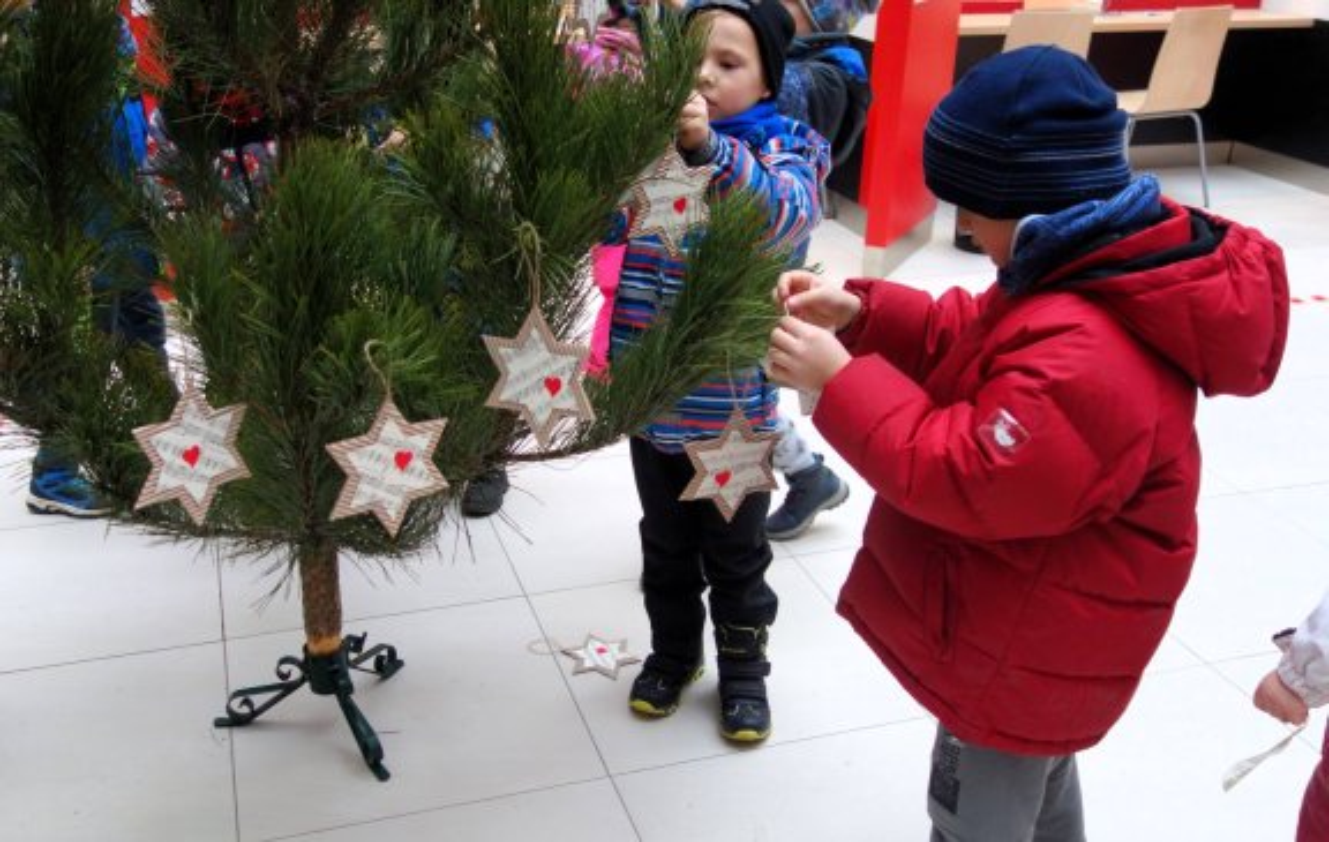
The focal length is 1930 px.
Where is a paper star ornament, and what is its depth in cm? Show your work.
Pixel: (192, 455)
Opposite edges: (162, 501), (215, 409)
Apparent size = sqrt((215 - 162)**2 + (501 - 409)**2) = 106 px
Real size ~ 13.2 cm
Depth = focal length * real size / apparent size = 1930 * 13.2 / 106 = 240.3 cm
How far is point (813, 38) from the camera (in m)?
3.991
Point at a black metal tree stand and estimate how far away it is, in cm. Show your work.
Pixel: (321, 686)
Opposite edges: (227, 700), (402, 665)
Apparent size = sqrt((402 - 227)**2 + (700 - 665)**2) = 178 px
Real size ~ 31.8 cm
Depth = focal length * real size / apparent size = 1930 * 31.8 / 178 = 344.8 cm
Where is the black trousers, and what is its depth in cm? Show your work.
Pixel: (697, 559)
Opposite edges: (672, 453), (700, 663)
Apparent size = sqrt((700 - 672)**2 + (663 - 453)**2) = 212 px
Real size ~ 38.7 cm
Depth = focal length * real size / apparent size = 1930 * 38.7 / 212 = 352.3 cm
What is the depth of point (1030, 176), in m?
2.498
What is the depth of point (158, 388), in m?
2.651
